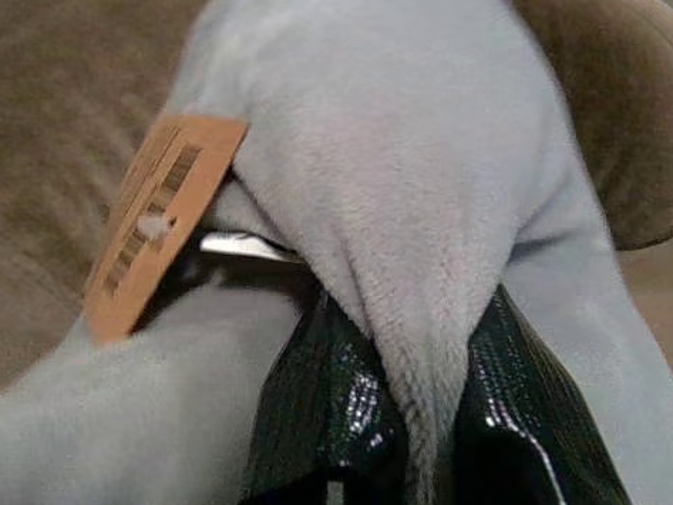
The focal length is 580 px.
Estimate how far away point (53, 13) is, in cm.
39.6
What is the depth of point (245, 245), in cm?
10.5
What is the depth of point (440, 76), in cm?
10.0
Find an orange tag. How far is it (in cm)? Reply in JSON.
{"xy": [172, 179], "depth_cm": 12.3}
